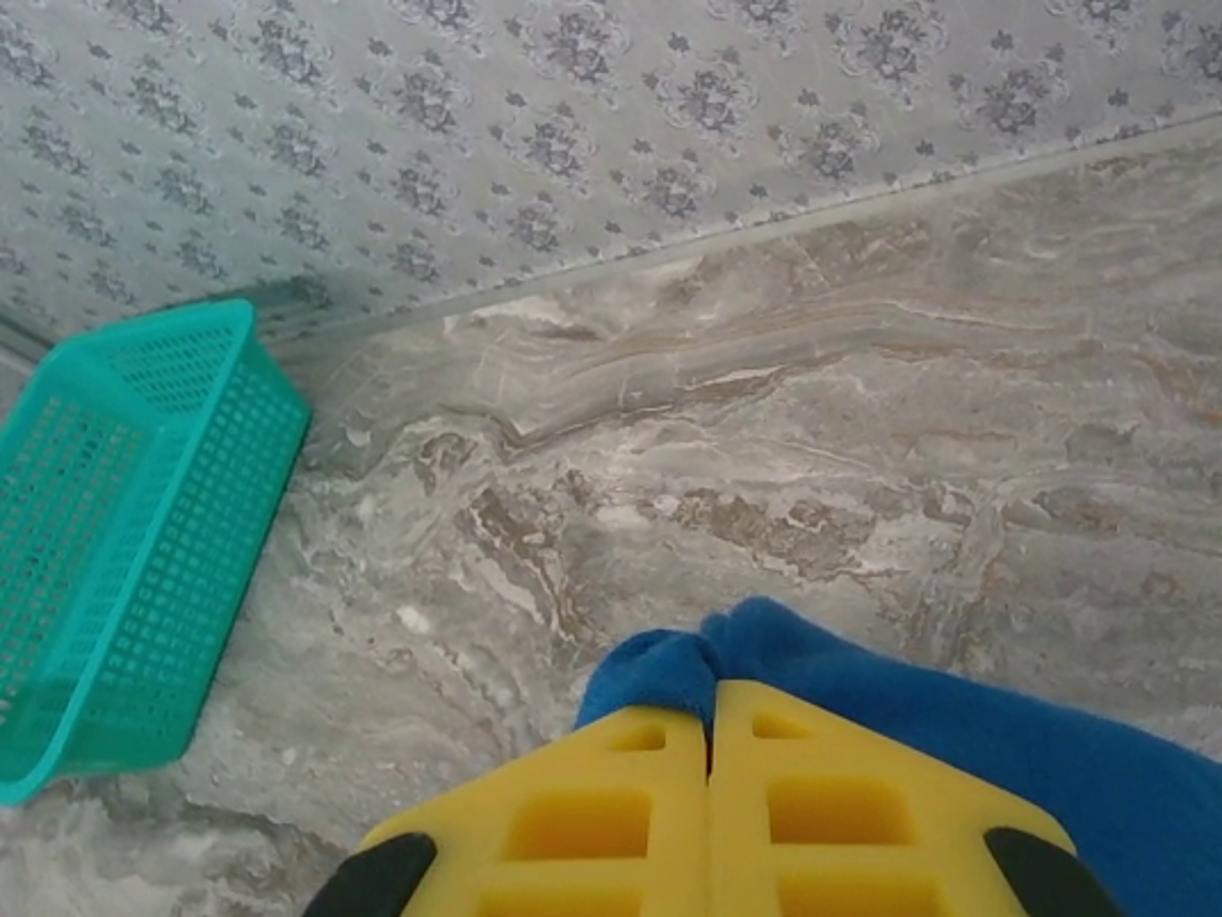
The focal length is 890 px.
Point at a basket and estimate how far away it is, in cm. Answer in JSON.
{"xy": [99, 553], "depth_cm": 74.6}
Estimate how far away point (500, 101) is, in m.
0.569
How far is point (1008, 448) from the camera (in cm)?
46.5
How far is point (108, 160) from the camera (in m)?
0.643
